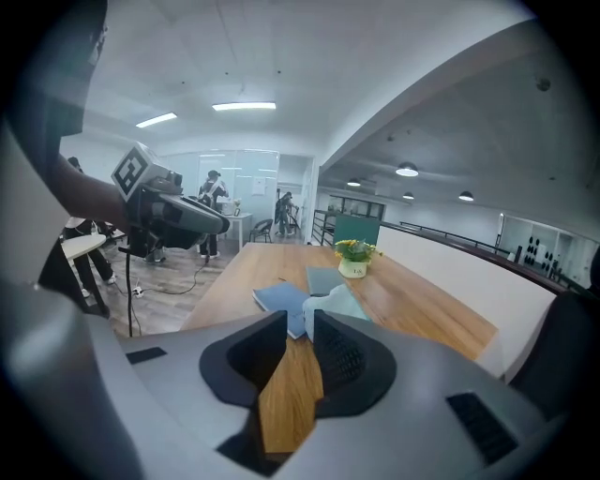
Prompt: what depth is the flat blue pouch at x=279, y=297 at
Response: Depth: 16.5 inches.

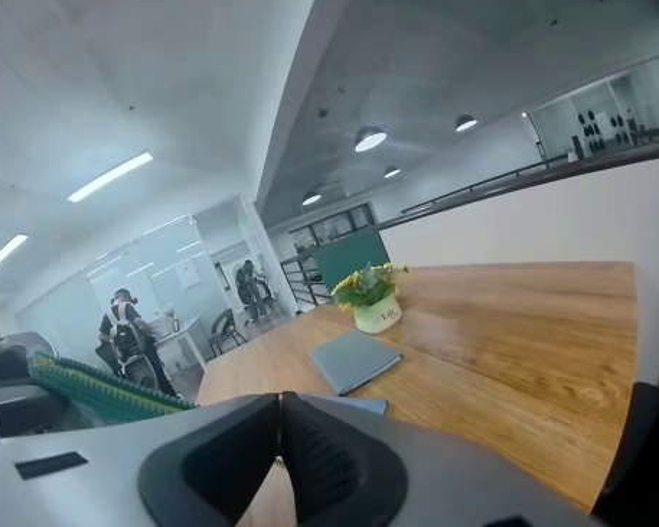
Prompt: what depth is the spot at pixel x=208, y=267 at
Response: Depth: 125.4 inches.

